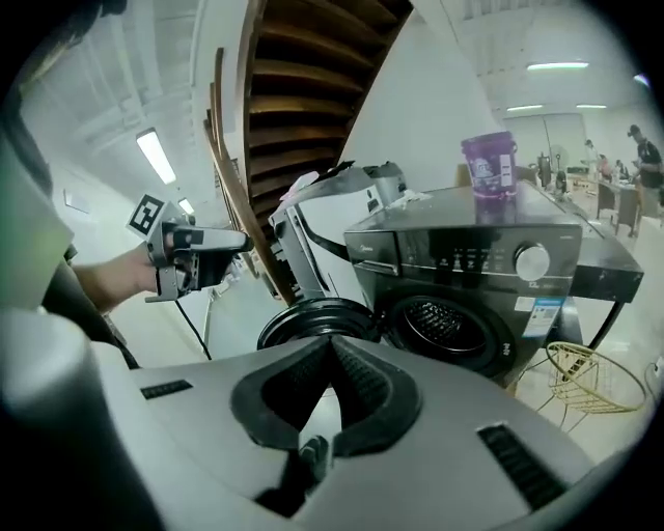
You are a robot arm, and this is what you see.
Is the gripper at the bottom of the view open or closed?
The gripper is open, with a gap between its jaws.
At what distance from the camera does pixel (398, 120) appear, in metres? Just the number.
1.092
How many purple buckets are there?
One
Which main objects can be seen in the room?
Washing machine, purple bucket, wire basket, wooden staircase, laundry hamper
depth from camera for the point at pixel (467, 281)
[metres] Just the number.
0.258
